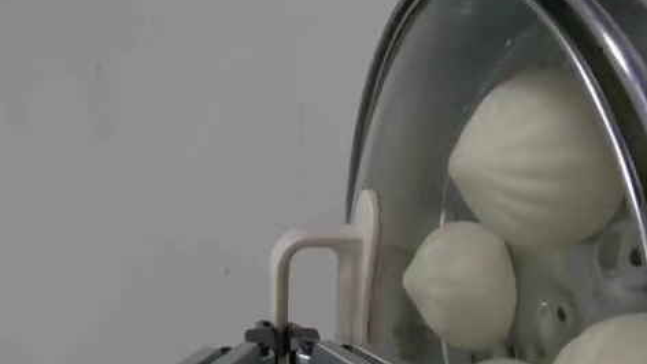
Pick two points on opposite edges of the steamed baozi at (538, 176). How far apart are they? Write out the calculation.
Physical size ≈ 7.3 cm
Endpoints: (492, 90), (573, 241)
Size in pixels = √((573 - 492)² + (241 - 90)²) = 171 px
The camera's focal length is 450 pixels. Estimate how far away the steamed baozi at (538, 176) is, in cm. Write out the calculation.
Distance from the camera = focal length × physical size / size in pixels = 450 × 7.3 / 171 = 19.2 cm
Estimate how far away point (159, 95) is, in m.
0.493
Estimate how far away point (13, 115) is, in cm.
49.7
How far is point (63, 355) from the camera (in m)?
0.547
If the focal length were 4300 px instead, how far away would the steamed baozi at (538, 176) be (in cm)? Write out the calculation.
Distance from the camera = focal length × physical size / size in pixels = 4300 × 7.3 / 171 = 183.6 cm
